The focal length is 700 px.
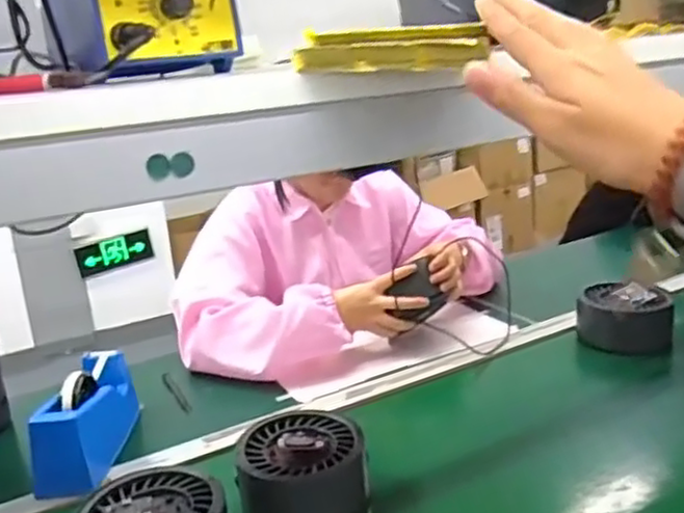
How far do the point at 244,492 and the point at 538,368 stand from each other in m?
0.603

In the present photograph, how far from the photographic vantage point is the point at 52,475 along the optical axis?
0.797 m

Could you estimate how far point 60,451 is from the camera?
2.604 ft

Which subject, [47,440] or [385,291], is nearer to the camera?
[47,440]

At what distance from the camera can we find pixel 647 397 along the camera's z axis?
1.102 m

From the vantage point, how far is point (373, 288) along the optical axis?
3.570 ft

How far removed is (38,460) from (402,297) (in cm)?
53.8

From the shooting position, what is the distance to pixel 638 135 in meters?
0.302

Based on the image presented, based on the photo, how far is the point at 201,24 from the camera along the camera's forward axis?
1.777ft

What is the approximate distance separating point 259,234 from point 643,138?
95.1 cm

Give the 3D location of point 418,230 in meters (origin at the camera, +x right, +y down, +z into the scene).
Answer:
(0.154, -0.053, 1.411)

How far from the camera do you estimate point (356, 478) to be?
0.724m

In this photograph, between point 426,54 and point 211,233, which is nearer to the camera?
point 426,54

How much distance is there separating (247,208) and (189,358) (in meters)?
0.278

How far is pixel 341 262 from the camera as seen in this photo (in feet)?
4.274

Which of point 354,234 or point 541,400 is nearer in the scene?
point 541,400

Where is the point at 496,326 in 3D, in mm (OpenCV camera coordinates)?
(267, 121, 1212)

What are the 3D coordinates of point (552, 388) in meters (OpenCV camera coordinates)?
(0.345, 0.217, 1.152)

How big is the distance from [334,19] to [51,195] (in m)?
2.294

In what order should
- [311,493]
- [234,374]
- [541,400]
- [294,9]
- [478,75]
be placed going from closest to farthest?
[478,75] < [311,493] < [234,374] < [541,400] < [294,9]

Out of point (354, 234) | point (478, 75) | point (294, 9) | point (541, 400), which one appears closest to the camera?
point (478, 75)

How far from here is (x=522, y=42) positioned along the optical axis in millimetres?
354

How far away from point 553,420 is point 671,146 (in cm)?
94.5
